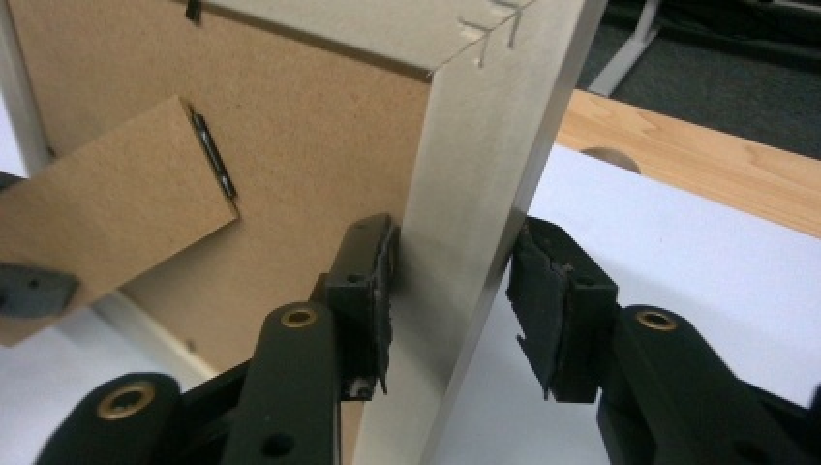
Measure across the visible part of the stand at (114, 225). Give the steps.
Physical size ≈ 5.2 cm
Edges: (74, 152), (141, 272)
Size in the image = √((141 - 74)² + (272 - 152)²) = 137 px
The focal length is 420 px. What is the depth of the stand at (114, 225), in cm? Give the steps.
Depth = focal length · physical size / size in the image = 420 · 5.2 / 137 = 15.9 cm
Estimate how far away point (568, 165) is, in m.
0.294
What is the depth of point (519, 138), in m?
0.076
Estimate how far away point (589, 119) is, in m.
0.350
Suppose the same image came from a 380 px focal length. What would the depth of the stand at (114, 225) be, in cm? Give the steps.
Depth = focal length · physical size / size in the image = 380 · 5.2 / 137 = 14.4 cm
